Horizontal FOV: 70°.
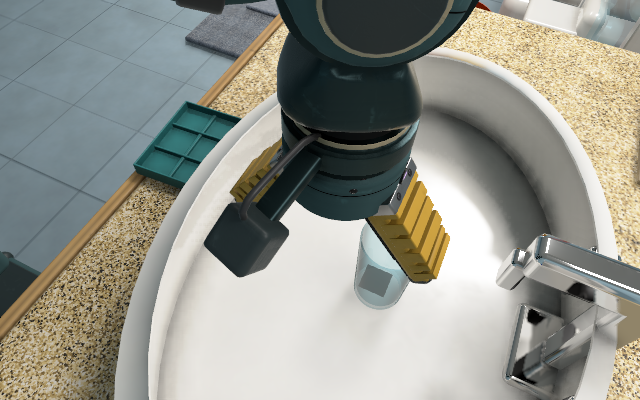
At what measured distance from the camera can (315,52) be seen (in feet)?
0.55

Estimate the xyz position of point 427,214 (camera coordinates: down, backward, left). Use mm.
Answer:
(9, -275, -65)

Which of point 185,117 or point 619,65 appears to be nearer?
point 185,117

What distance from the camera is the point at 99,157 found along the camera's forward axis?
1.85 metres

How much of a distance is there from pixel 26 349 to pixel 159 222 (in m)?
0.22

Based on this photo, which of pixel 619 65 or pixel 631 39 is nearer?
pixel 619 65

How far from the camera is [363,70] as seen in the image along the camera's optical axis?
0.17 metres

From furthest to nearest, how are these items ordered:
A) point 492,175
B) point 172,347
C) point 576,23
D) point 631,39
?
point 576,23
point 631,39
point 492,175
point 172,347

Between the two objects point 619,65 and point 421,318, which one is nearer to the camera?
point 421,318

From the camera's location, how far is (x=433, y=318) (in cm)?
56.6

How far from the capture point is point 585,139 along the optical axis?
77.0 cm

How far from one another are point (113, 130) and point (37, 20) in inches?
37.64

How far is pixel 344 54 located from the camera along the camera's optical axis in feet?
0.53

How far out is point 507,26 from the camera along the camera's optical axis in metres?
0.95

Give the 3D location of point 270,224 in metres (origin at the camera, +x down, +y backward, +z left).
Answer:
(0.010, -0.193, 0.021)

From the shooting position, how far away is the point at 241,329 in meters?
0.55

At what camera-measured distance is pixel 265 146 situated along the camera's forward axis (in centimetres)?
66.5

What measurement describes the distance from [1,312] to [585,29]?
6.517 ft

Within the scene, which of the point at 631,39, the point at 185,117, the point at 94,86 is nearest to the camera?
the point at 185,117

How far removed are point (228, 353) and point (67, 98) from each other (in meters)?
1.93

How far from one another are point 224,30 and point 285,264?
2.01 m

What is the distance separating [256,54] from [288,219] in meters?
0.39

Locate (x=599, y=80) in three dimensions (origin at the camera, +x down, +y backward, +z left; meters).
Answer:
(-0.226, -0.860, -0.528)
